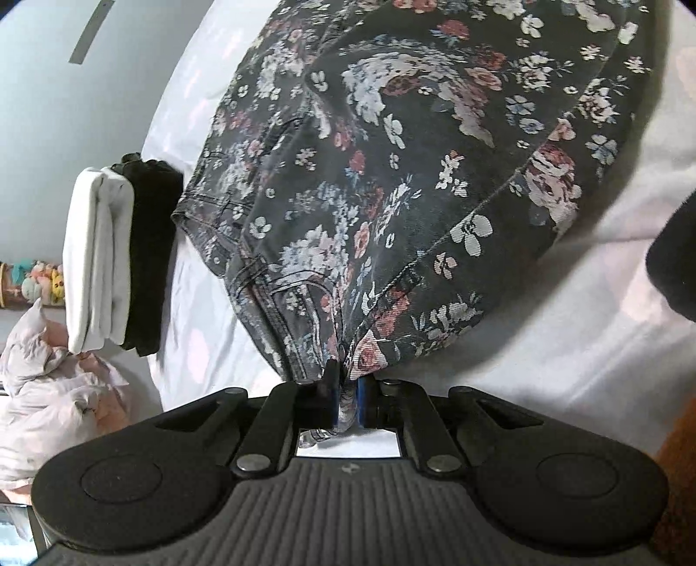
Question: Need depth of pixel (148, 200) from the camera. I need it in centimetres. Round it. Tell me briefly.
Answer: Around 39 cm.

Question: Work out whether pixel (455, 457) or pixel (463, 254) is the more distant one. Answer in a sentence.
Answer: Pixel (463, 254) is the farther one.

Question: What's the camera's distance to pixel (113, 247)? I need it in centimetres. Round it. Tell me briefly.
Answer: Looks like 36 cm.

